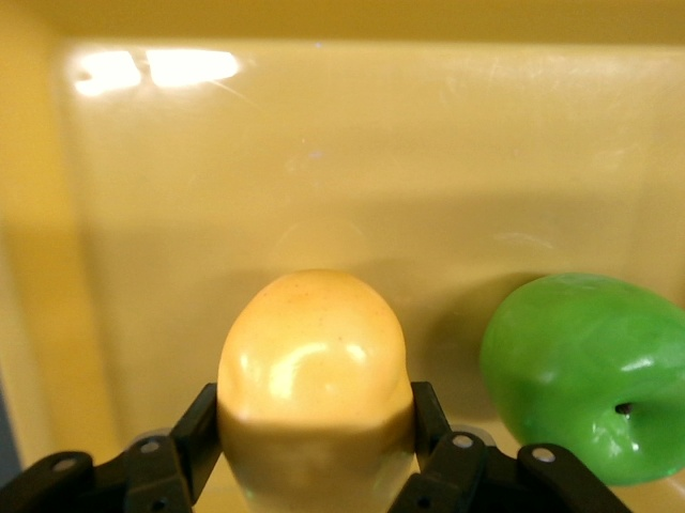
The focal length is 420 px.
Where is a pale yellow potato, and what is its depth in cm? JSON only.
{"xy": [317, 430], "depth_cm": 12.1}
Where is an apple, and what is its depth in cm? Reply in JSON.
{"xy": [583, 350], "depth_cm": 14.0}
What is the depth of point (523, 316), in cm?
16.3
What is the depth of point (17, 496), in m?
0.092
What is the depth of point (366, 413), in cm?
12.3
